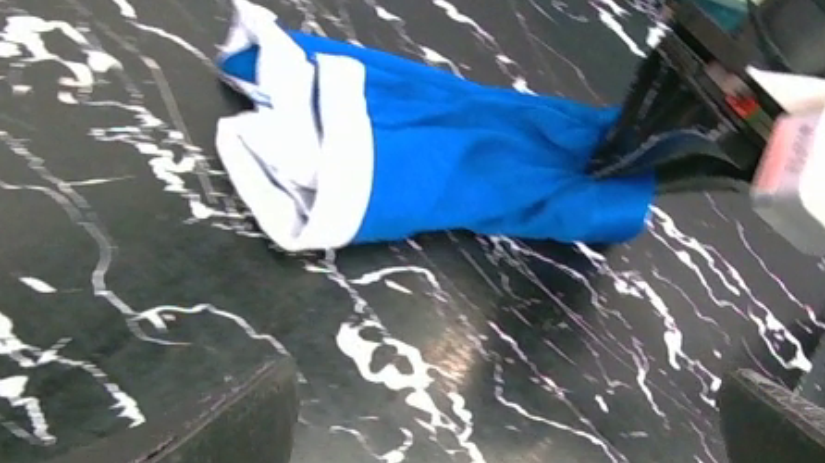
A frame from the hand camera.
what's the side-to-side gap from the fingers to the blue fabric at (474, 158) Left: 0.022 m
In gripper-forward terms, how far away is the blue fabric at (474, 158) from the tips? 0.194 m
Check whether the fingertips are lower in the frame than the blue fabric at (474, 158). Yes
